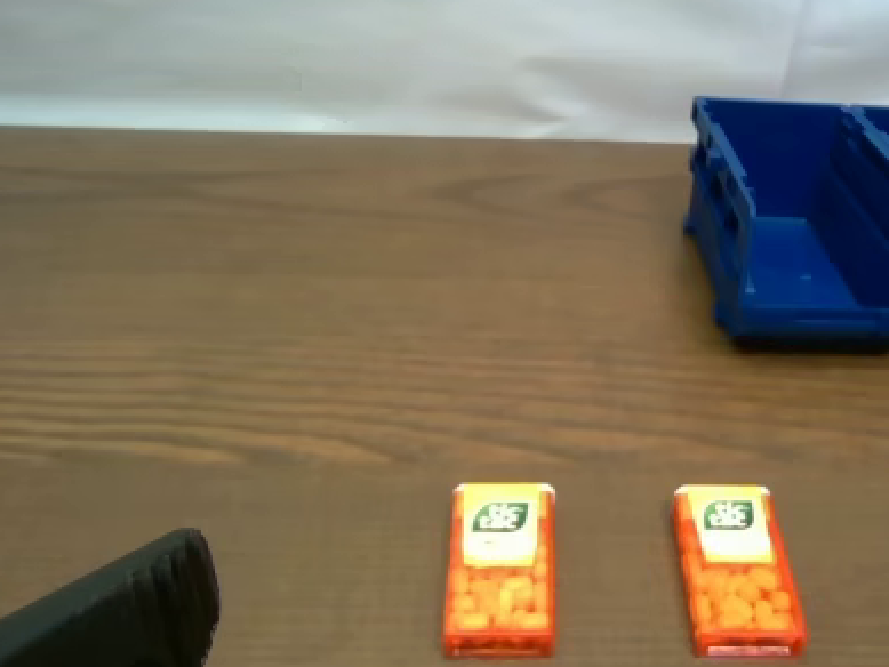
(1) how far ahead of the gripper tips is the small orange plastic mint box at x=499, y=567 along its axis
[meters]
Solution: 0.117 m
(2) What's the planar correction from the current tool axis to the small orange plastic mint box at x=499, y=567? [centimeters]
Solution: 2.8 cm left / 11.9 cm down
